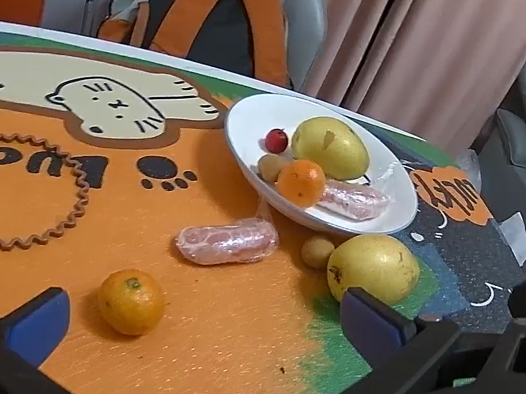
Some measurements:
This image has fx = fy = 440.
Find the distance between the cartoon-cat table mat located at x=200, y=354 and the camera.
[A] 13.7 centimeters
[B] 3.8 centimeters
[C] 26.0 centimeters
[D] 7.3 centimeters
C
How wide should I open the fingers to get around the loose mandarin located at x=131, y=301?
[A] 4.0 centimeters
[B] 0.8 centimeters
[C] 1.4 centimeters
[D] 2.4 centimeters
A
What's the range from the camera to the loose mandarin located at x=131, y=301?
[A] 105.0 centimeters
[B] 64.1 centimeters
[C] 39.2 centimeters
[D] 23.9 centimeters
D
